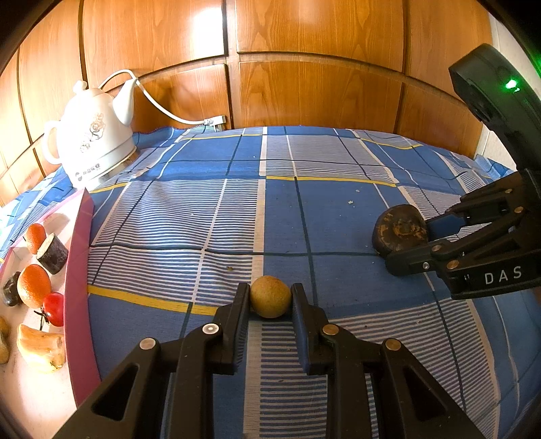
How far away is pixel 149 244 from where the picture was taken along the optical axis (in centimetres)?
15.0

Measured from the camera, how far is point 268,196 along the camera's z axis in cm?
19.9

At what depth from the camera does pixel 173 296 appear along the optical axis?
119 mm

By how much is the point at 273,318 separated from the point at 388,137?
438 millimetres

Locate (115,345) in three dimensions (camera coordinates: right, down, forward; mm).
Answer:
(-95, 68, 88)

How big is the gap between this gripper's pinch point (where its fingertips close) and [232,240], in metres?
0.049

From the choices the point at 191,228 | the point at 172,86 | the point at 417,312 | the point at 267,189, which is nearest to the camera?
the point at 417,312

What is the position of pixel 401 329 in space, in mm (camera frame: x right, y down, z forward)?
(82, 58, 100)

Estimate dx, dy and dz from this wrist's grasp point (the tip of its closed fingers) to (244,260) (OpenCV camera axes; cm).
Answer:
(-1.7, -1.7, 1.3)

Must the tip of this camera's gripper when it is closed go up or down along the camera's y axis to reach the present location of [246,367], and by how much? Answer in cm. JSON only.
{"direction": "down", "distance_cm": 3.3}

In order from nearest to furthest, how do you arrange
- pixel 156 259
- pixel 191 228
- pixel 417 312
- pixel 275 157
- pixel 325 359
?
1. pixel 325 359
2. pixel 417 312
3. pixel 156 259
4. pixel 191 228
5. pixel 275 157

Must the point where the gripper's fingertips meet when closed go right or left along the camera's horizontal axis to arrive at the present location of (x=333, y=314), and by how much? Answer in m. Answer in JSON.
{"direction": "right", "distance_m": 0.038}

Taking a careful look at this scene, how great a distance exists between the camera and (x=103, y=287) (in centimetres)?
11.8

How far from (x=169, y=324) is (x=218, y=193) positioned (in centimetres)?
13.7

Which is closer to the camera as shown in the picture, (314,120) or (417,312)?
(417,312)

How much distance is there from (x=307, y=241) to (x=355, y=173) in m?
0.142

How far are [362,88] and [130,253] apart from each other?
490 millimetres

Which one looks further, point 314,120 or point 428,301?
point 314,120

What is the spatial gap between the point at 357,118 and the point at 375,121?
0.163 ft

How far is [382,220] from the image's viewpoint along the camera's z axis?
0.144m

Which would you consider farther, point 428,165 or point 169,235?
point 428,165

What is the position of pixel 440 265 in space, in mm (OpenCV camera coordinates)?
(95, 17, 85)

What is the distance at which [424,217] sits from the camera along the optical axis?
0.579 ft

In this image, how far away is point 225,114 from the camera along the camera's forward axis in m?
0.377

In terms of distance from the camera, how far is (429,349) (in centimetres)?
8.6

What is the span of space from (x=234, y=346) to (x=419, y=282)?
0.138m

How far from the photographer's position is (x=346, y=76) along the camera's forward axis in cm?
31.1
